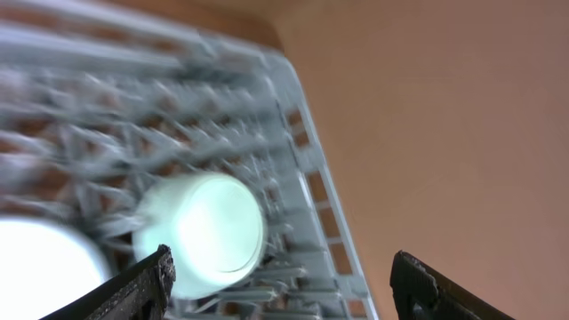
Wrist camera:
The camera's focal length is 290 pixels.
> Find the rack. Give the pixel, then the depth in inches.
(204, 116), 14.8 in
